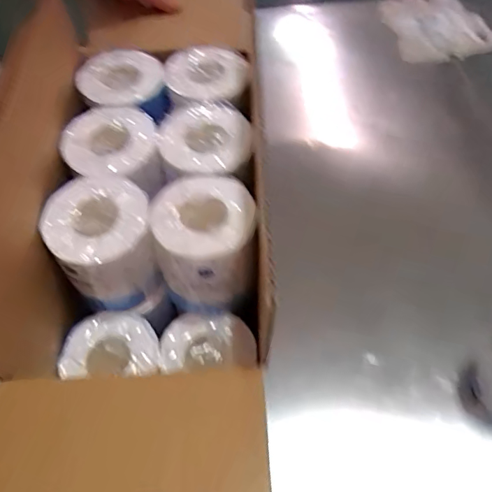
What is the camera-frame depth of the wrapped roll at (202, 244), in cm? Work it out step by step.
Edges: (202, 175), (202, 313)
Actual size across the view ≈ 13.6 cm
Apparent size = 313 − 175 = 138 px
Focal length ≈ 480 px
Depth = focal length × actual size / apparent size = 480 × 13.6 / 138 = 47.3 cm
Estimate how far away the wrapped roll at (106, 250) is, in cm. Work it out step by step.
Edges: (99, 175), (99, 309)
Actual size across the view ≈ 13.4 cm
Apparent size = 309 − 175 = 134 px
Depth = focal length × actual size / apparent size = 480 × 13.4 / 134 = 48.0 cm
